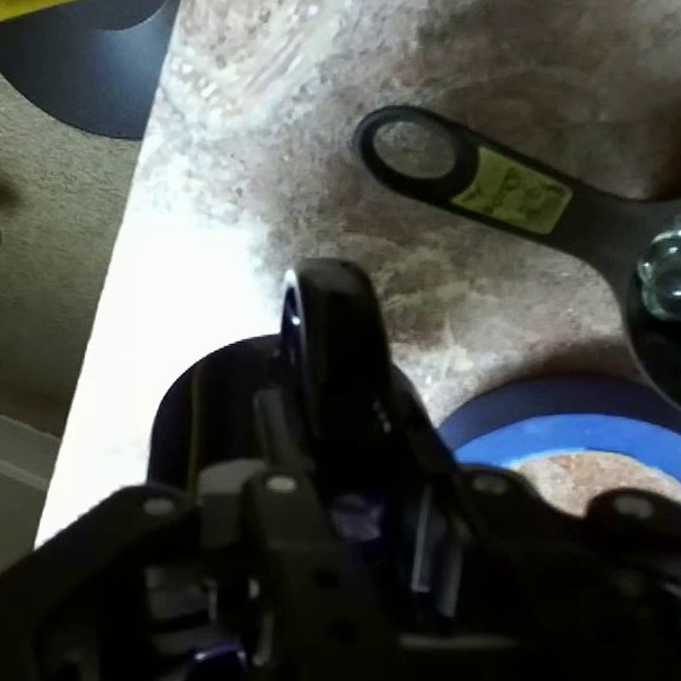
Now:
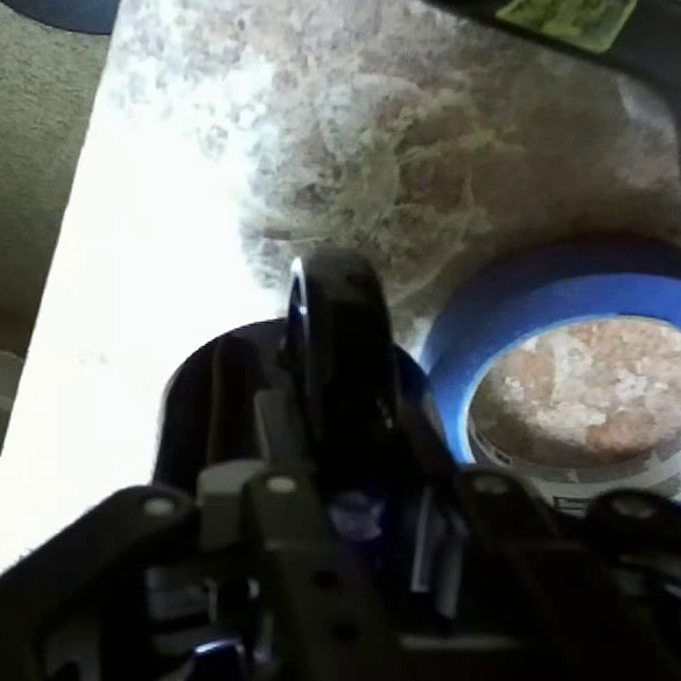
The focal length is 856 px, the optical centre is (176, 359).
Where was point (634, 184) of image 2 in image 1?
[598, 331]
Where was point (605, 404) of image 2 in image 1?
hidden
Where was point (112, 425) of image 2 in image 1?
hidden
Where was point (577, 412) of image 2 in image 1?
hidden
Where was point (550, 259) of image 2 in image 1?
[524, 396]
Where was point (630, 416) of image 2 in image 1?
hidden
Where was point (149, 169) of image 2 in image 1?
[162, 310]
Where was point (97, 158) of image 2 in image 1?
[115, 299]
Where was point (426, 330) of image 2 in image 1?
hidden
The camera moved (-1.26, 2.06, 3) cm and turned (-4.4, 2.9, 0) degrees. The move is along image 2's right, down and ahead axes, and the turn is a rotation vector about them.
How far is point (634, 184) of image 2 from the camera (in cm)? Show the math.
Same point in image 1: (598, 331)
Lens distortion: small
Without the rotation = (598, 331) rotated by (4.4, -2.9, 0) degrees = (547, 266)
Parallax in x = 547 - 634 = -87 px
Pixels from centre = 547 - 176 = 371 px
Depth = (focal length · move right - pixels from centre · move ahead) / parallax = (856 · (-1.26) - 371 · 3) / (-87) = (-1078.56 - 1113) / (-87) = -2191.56 / (-87) = 25.2 cm
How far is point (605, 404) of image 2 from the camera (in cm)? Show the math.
Same point in image 1: hidden, so can't triangulate
Depth ≈ 29.1 cm
